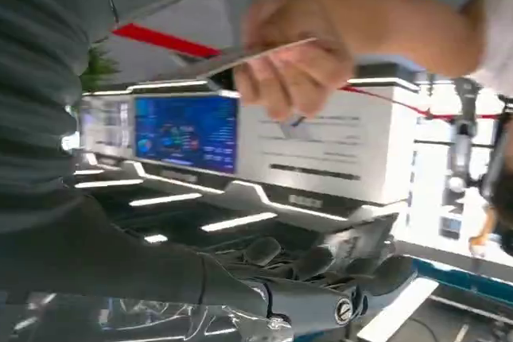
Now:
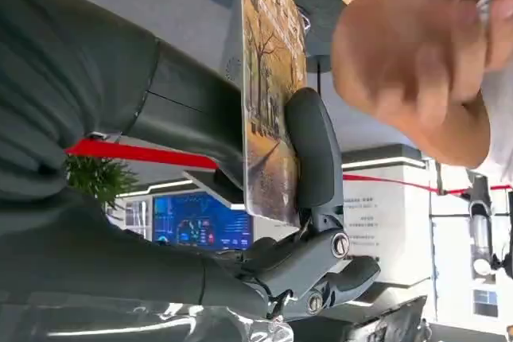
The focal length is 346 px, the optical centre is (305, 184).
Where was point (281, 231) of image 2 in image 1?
[265, 143]
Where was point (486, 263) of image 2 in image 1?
[460, 181]
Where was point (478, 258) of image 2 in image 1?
[453, 175]
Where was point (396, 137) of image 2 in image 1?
[393, 57]
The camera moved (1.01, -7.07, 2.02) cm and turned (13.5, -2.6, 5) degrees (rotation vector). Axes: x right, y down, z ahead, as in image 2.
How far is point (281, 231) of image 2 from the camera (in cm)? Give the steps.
Same point in image 1: (265, 143)
Lens distortion: small
With the camera's turn undone = (265, 143) rotated by (-13.5, 2.6, -5) degrees = (281, 228)
Parallax in y = 228 - 231 = -3 px, too small to triangulate
Estimated depth: about 702.8 cm
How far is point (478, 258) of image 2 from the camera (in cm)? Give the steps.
Same point in image 1: (453, 175)
Lens distortion: small
With the camera's turn undone = (453, 175) rotated by (-13.5, 2.6, -5) degrees = (477, 244)
Parallax in y = 244 - 258 = -14 px
Pixels from centre = 244 - 184 = 60 px
Depth = (focal length * move down - pixels from centre * move ahead) / parallax = (346 * (-7.07) - 60 * 2.02) / (-14) = (-2446.22 - 121.2) / (-14) = -2567.42 / (-14) = 183.4 cm
